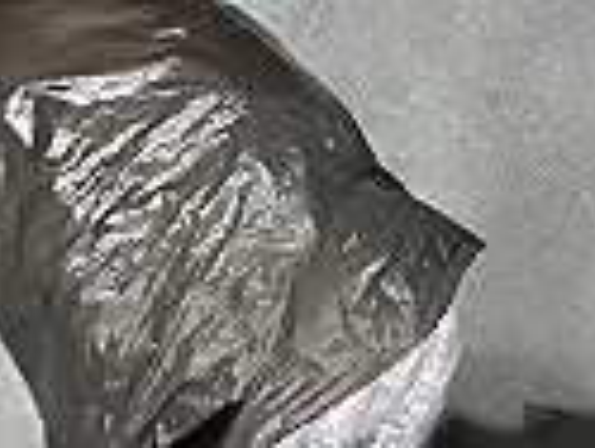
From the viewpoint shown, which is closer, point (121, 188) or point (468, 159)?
point (121, 188)

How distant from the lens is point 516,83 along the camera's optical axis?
1.616 ft

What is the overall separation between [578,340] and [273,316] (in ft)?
1.70

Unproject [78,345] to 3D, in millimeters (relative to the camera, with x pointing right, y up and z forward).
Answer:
(-94, -52, 190)

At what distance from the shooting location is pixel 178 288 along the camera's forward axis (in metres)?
0.19

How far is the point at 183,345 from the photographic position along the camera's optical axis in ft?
0.62

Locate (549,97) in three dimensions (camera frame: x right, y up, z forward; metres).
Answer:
(0.303, 0.152, 0.508)

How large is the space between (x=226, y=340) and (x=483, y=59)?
0.44 m

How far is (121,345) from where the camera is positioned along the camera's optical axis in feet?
0.62

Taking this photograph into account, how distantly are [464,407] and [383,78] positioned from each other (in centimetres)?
38.2

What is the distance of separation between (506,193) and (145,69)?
43.8 cm

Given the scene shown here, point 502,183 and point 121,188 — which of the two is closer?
point 121,188

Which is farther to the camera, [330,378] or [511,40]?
[511,40]

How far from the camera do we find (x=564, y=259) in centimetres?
52.7

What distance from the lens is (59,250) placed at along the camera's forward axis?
18.3 centimetres

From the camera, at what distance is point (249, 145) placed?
0.636ft

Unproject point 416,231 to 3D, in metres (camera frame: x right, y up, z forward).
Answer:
(0.063, -0.004, 0.225)

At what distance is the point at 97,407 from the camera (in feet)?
0.65

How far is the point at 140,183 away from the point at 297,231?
0.07 m

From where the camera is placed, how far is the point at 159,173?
0.611 feet

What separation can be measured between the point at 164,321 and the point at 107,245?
40 millimetres
